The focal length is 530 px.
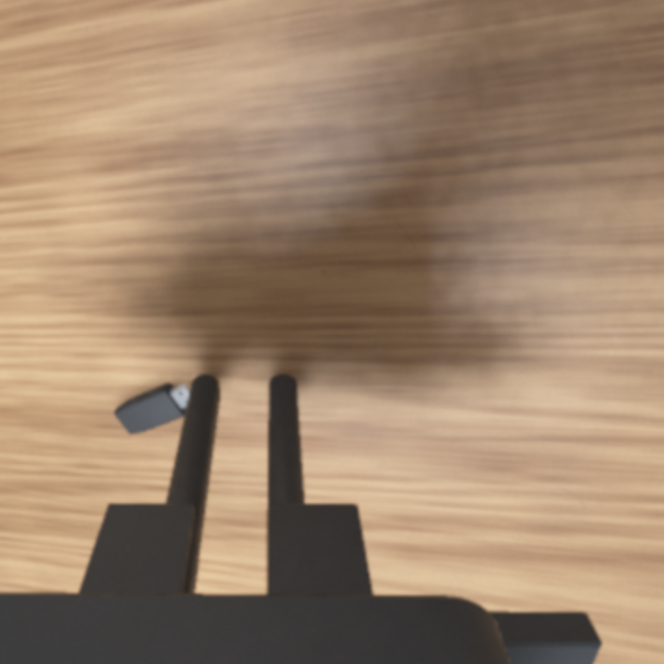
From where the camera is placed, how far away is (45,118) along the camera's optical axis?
13.3 centimetres

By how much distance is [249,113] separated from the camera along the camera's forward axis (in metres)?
0.127

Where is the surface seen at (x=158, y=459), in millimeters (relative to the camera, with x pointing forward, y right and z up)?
(194, -65, -46)

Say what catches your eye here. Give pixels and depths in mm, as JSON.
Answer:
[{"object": "plug", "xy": [154, 408], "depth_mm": 174}]

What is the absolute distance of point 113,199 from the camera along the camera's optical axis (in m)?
0.143

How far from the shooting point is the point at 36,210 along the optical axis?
5.81 inches

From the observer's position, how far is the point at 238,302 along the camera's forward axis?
0.512 ft

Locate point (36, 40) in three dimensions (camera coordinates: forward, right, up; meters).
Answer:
(0.122, -0.079, 0.077)

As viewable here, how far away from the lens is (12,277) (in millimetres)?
161

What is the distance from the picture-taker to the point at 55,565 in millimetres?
237

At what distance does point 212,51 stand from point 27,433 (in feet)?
0.527

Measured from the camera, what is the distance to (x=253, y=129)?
129 millimetres
